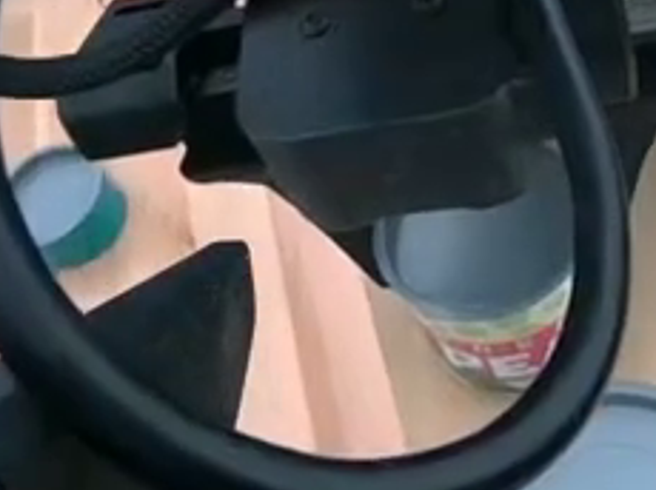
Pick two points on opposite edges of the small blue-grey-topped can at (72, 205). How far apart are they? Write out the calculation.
Actual span ≈ 6.9 cm
Endpoints: (46, 152), (98, 257)
Span in the image = sqrt((98 - 46)^2 + (257 - 152)^2) = 117 px
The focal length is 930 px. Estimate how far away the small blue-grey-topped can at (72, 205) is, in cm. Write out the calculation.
Distance from the camera = focal length * actual span / span in the image = 930 * 6.9 / 117 = 54.8 cm
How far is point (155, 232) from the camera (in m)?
0.527
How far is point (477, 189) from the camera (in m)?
0.165
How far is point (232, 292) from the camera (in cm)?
9.7
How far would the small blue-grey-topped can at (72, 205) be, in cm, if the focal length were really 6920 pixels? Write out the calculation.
Distance from the camera = focal length * actual span / span in the image = 6920 * 6.9 / 117 = 408.1 cm
